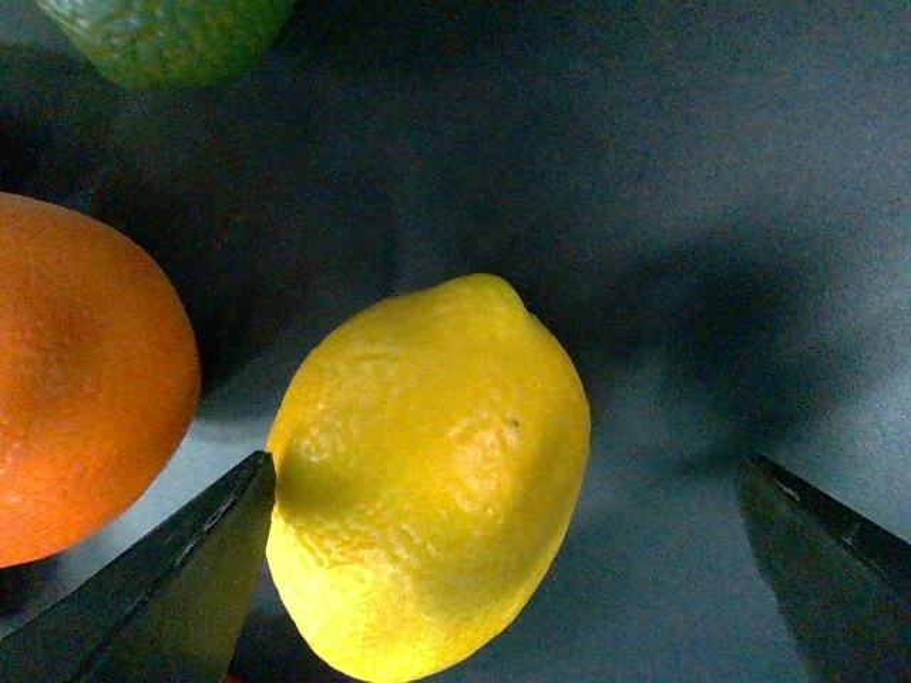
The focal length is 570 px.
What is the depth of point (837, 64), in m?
0.114
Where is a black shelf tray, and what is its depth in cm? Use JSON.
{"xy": [682, 215], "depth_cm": 12.9}
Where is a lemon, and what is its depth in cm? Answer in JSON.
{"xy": [426, 477], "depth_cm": 9.3}
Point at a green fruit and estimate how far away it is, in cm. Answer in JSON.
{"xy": [158, 34], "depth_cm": 10.9}
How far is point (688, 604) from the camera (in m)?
0.153
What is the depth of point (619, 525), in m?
0.152
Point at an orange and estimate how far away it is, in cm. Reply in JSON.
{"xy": [73, 386], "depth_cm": 12.0}
